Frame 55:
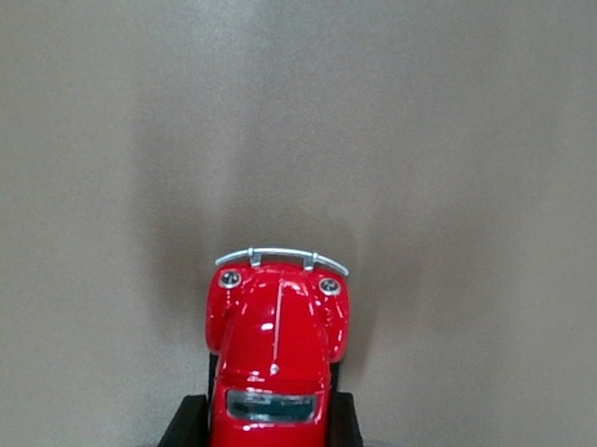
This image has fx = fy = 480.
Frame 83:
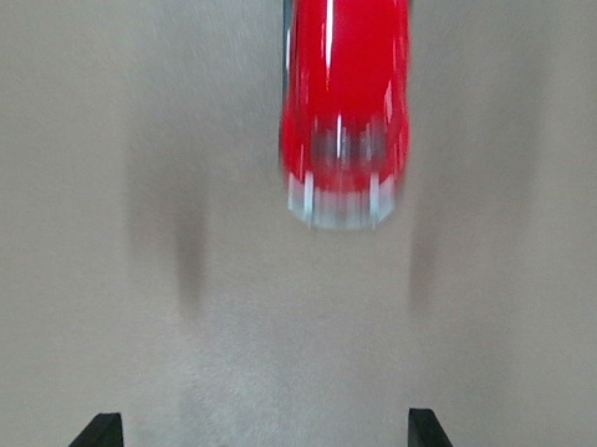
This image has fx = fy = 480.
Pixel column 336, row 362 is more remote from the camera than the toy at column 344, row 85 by 0.055 meters.
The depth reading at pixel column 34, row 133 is 0.190 meters.
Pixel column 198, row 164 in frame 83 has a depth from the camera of 0.191 meters.
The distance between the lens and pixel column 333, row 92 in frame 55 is 0.157 meters.
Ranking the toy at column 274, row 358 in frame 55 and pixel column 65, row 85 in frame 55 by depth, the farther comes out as pixel column 65, row 85 in frame 55.
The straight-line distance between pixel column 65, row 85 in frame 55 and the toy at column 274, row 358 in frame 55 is 0.108 meters.
